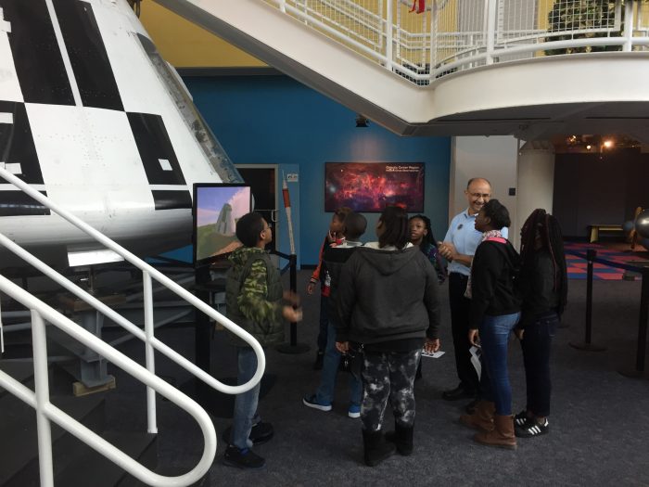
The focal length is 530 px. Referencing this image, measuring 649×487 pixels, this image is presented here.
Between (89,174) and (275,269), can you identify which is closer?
(275,269)

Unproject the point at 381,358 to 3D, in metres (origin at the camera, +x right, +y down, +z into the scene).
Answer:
(0.29, 0.58, 2.70)

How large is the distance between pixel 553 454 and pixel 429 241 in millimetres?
1671

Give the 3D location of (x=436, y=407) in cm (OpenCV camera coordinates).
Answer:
(75, 110, 357)

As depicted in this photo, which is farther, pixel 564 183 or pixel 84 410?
pixel 564 183

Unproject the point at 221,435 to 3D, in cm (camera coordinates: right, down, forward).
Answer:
(-61, 112, 313)

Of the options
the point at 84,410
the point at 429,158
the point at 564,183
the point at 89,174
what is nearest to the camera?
the point at 84,410

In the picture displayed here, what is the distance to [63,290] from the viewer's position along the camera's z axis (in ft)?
16.3

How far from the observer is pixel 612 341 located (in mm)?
5125

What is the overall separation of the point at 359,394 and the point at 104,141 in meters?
2.38

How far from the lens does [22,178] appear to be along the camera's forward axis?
310 cm

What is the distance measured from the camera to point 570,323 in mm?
5812

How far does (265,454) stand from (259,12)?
3876 millimetres

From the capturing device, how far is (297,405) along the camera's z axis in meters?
3.60

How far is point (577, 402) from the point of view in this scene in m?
3.67

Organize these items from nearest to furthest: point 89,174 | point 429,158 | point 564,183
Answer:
point 89,174 < point 429,158 < point 564,183

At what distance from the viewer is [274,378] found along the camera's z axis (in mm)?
4121

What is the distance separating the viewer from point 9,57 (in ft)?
11.3

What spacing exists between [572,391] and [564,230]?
12.0 metres

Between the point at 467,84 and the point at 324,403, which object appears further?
the point at 467,84

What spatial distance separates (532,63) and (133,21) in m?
3.35

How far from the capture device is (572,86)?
13.1 ft

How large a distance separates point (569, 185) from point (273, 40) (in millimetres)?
12135
